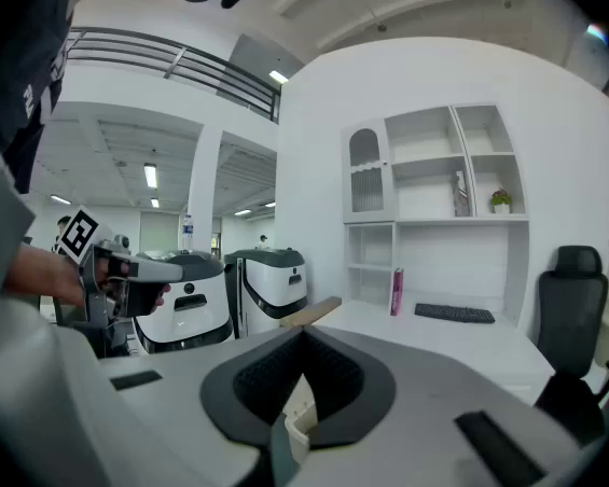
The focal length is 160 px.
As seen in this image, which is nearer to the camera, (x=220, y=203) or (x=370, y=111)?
(x=370, y=111)

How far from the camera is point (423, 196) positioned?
3.047 feet

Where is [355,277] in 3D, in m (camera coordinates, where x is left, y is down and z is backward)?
(-0.359, 0.241, -1.112)

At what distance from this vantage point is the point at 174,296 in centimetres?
64.5

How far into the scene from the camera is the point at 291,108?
190.6 cm

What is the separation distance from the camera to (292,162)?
1855 millimetres

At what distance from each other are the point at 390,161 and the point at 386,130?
0.208m

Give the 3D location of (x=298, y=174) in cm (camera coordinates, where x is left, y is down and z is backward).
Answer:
(7.4, -80.6, -178.8)

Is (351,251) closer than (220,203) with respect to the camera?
Yes

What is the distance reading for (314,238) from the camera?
1616 mm

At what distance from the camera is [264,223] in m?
4.952

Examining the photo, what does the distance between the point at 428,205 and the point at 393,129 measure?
0.572 m

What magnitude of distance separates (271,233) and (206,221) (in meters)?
3.289

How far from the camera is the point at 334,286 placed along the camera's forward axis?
4.734ft

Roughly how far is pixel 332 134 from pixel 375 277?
4.629 ft

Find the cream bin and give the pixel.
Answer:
[296,418]

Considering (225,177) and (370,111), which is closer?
(370,111)

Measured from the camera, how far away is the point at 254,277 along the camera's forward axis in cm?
122.4
